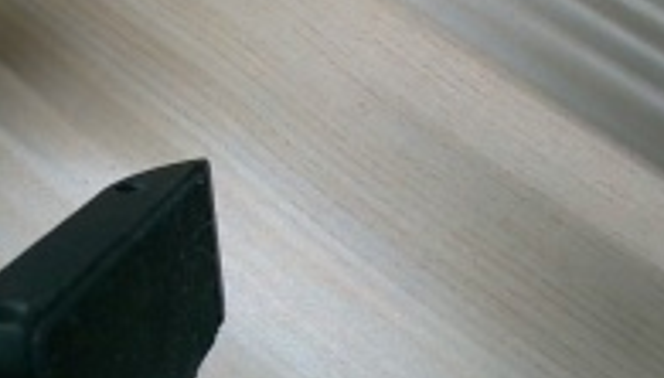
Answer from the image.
Pixel column 253, row 216 is how far from pixel column 383, row 233, in centimeters? Round it. Digits only.
3

I'd like to know which is nearer the camera: pixel column 253, row 216 or pixel column 549, row 308.
pixel column 549, row 308

Compute the norm of the vector from pixel column 580, row 171 to pixel column 352, row 165. Measure in centimeters. Round it. Digits only.
5

